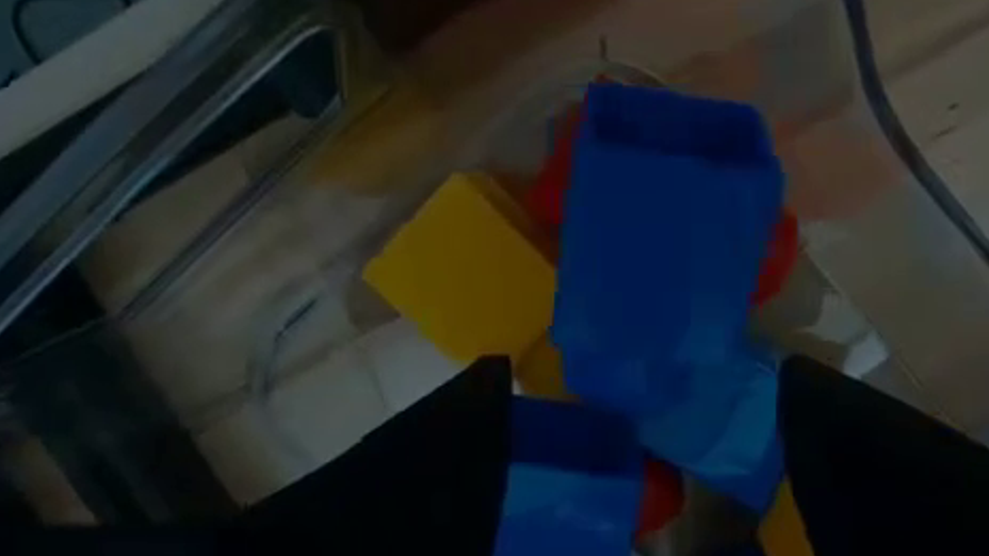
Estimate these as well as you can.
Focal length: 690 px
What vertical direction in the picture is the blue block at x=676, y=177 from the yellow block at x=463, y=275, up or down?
Up.

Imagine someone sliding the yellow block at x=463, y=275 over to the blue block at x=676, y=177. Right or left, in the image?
Right.

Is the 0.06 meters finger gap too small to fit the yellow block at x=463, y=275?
Nope.

